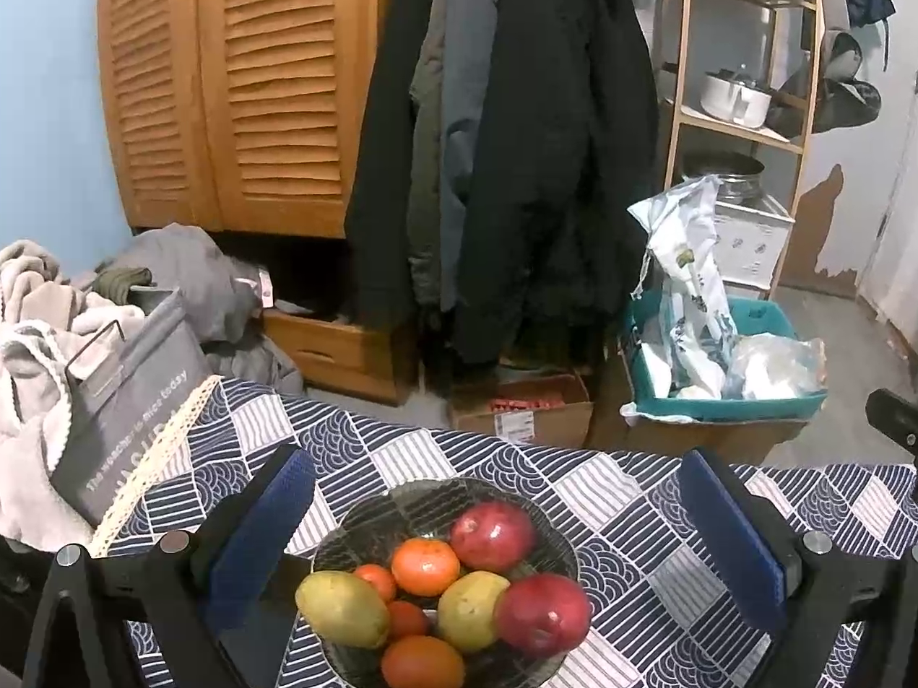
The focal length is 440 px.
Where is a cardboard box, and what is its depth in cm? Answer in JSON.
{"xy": [560, 426], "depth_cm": 83.6}
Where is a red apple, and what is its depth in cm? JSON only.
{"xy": [543, 612], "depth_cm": 25.9}
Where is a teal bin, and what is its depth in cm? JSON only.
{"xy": [752, 315], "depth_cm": 79.1}
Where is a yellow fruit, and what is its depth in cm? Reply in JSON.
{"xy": [343, 608], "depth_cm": 26.4}
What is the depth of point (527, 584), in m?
0.285
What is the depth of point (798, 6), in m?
0.565
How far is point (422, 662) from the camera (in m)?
0.255
